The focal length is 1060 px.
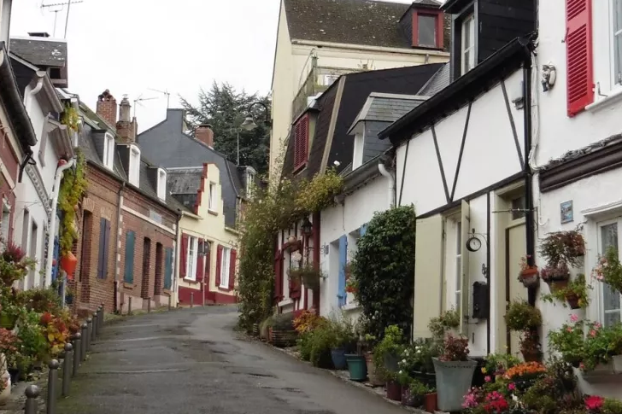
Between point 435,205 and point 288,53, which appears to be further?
point 288,53

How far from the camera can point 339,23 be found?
30.7 metres

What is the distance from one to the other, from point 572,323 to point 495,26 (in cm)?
520

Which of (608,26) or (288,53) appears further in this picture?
(288,53)

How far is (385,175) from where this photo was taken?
54.6 ft

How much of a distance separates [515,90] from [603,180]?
8.09ft

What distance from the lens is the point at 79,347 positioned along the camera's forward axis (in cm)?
1548

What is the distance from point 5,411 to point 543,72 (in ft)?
21.7

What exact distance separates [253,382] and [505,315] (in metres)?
3.91

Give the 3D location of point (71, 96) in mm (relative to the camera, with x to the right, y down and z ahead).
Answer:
(-4778, -2215, 21720)

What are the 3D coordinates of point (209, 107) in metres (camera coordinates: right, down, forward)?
(-4.78, -4.73, 51.00)

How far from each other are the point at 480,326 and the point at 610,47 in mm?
4167

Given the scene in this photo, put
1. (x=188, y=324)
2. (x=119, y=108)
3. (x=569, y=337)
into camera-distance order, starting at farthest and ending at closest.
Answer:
(x=119, y=108)
(x=188, y=324)
(x=569, y=337)

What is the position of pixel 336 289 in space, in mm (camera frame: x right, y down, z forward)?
(473, 1521, 19421)

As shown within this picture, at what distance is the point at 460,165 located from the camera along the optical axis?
43.9 ft

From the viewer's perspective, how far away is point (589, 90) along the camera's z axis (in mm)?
9747

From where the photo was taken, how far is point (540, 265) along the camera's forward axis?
10.7 metres

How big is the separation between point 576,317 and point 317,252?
11.9 m

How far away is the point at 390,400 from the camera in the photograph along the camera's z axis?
43.3 ft

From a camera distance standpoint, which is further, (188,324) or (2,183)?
(188,324)

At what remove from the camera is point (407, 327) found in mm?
15098

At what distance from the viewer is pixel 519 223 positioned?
38.7 feet

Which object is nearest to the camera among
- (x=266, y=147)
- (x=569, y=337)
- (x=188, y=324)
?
(x=569, y=337)
